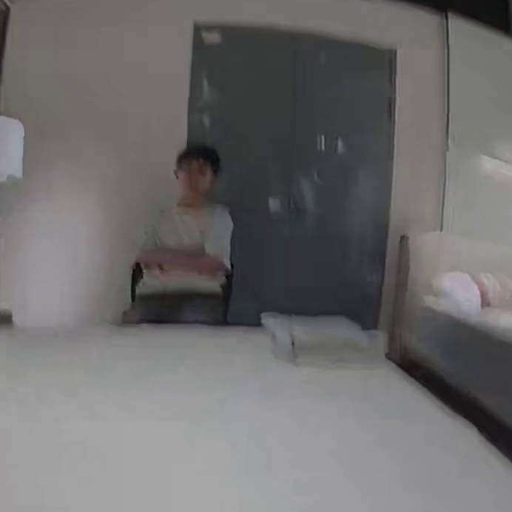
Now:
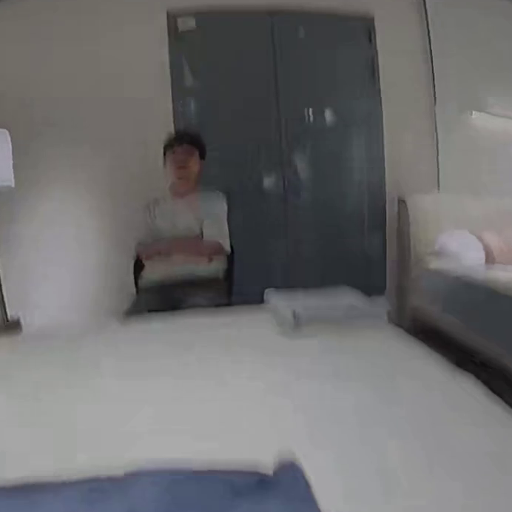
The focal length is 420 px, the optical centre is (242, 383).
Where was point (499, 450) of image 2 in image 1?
[490, 496]
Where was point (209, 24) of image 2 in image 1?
[235, 41]
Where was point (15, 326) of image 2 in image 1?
[6, 320]
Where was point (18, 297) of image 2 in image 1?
[12, 291]
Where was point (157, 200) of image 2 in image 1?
[164, 210]
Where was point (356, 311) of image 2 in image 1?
[352, 343]
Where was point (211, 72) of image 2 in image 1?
[230, 89]
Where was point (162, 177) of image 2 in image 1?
[172, 188]
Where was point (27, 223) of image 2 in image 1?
[29, 218]
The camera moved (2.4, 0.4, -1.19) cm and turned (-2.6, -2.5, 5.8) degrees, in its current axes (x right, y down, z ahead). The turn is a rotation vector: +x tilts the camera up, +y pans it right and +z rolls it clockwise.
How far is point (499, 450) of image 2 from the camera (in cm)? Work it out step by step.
Match in image 1: (490, 496)
Lens distortion: too large to triangulate
Depth by eye ≈ 51.0 cm
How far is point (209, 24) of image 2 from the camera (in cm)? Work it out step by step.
Match in image 1: (235, 41)
Lens distortion: too large to triangulate
Depth by eye ≈ 213.7 cm
